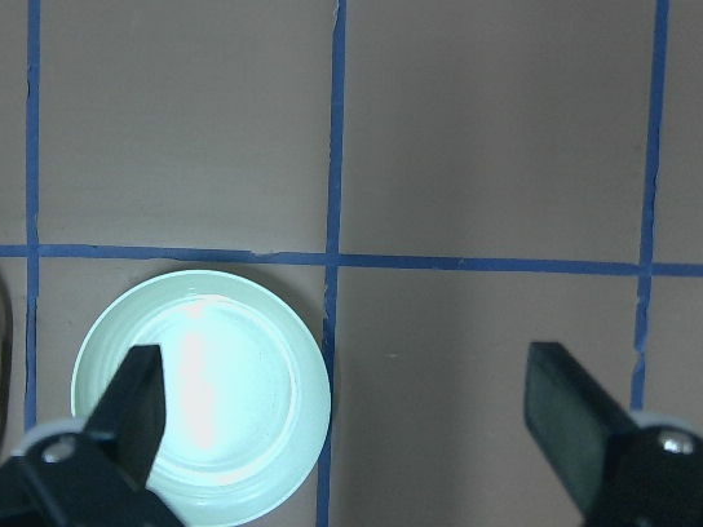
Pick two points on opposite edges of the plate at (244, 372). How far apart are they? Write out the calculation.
Actual size ~ 19.6 cm
Opposite edges: (117, 299), (304, 479)
Size in the image = sqrt((304 - 117)**2 + (479 - 299)**2) = 260 px
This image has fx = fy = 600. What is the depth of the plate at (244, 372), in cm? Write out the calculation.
Distance from the camera = focal length * actual size / size in the image = 600 * 19.6 / 260 = 45.2 cm
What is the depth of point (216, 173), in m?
0.472
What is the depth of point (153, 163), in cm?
47.4
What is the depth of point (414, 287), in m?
0.469
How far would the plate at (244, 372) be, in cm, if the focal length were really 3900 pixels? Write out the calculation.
Distance from the camera = focal length * actual size / size in the image = 3900 * 19.6 / 260 = 294.0 cm
